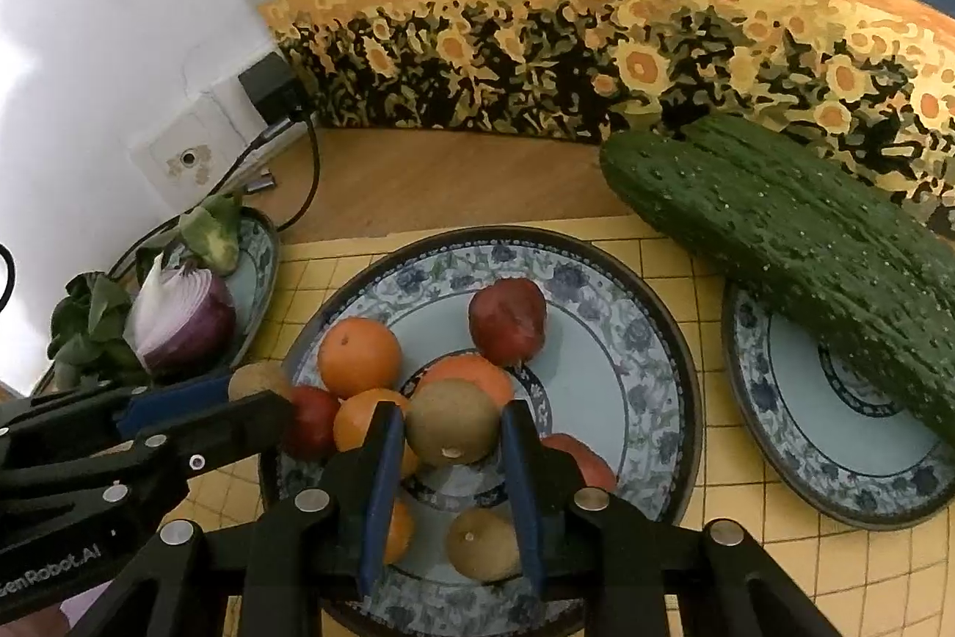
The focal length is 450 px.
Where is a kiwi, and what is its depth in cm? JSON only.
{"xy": [451, 422], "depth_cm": 11.8}
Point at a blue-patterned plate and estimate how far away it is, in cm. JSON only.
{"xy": [610, 380], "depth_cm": 16.0}
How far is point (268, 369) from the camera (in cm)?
14.8
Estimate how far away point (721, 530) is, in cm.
6.4
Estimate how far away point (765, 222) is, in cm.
12.3
